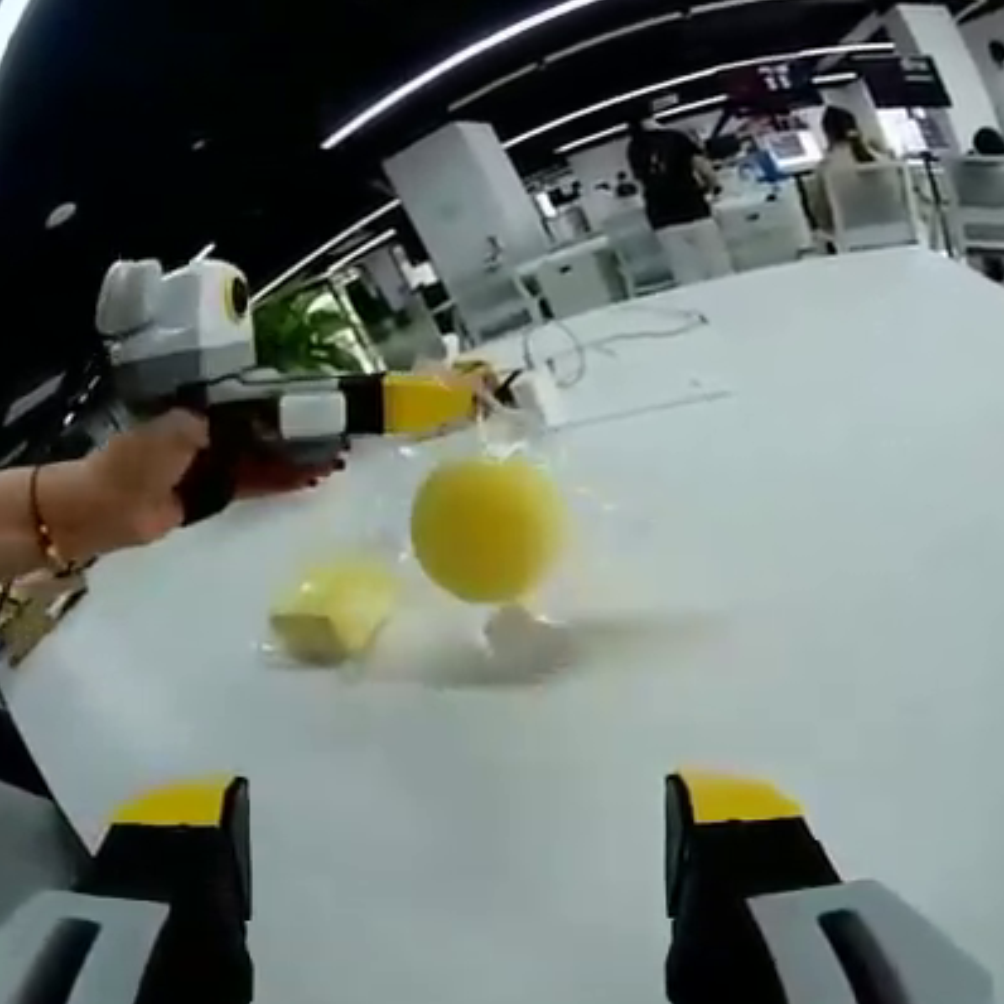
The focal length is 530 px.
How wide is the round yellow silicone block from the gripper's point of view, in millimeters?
Approximately 80 mm.
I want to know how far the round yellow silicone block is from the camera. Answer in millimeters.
Approximately 269 mm.
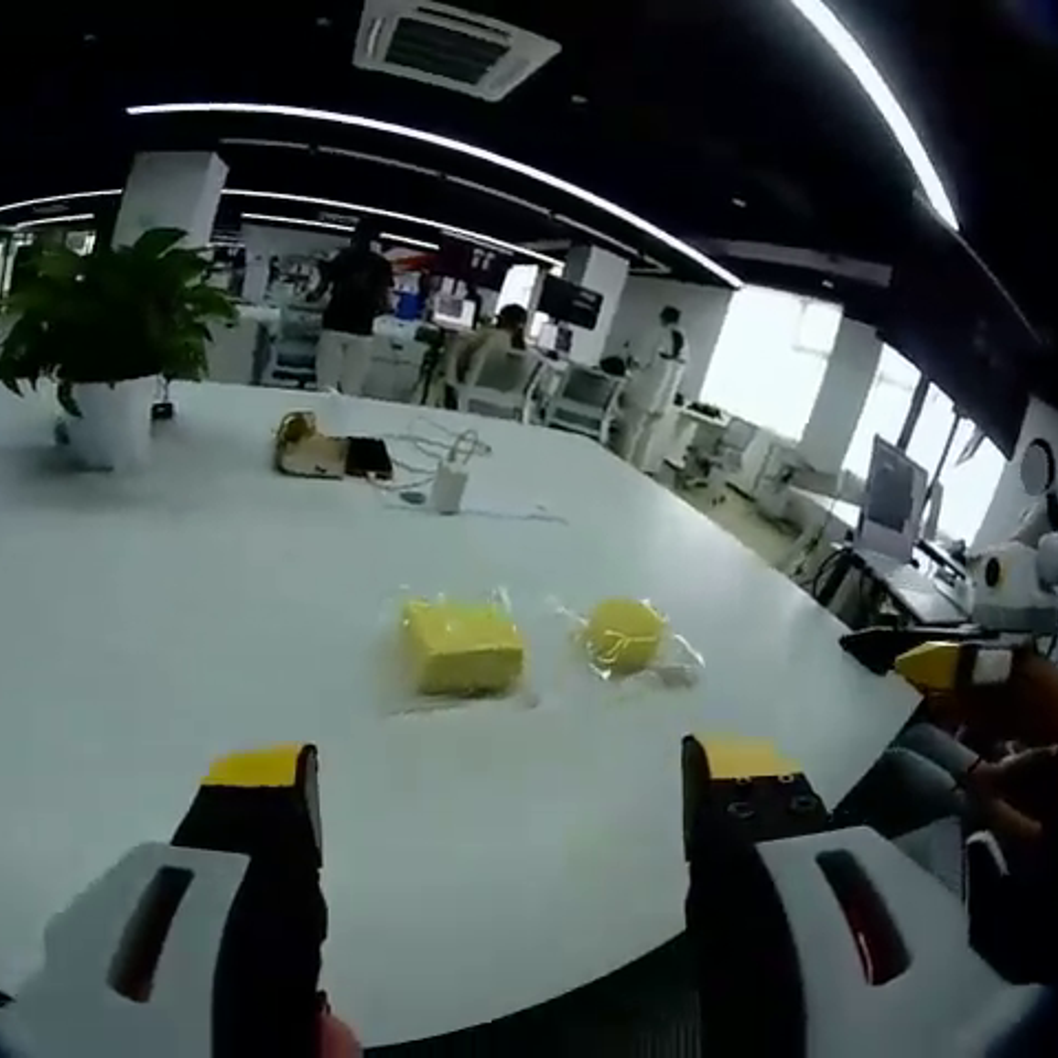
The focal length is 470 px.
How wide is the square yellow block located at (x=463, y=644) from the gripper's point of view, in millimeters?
Approximately 91 mm.
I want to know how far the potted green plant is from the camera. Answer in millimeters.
Approximately 391 mm.
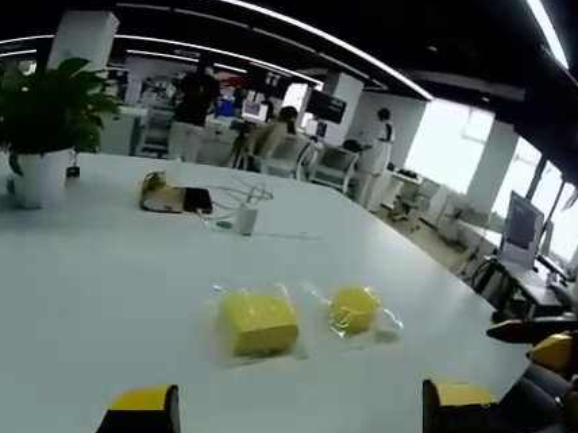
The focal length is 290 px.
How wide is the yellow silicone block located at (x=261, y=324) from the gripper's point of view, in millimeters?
Approximately 94 mm.
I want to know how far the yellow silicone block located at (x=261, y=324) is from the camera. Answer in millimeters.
Approximately 338 mm.
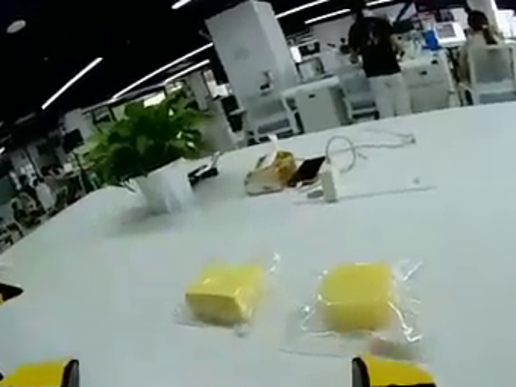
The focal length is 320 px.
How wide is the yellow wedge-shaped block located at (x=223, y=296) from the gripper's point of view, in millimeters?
Approximately 97 mm.
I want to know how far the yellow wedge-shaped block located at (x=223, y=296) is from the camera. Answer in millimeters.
Approximately 384 mm.
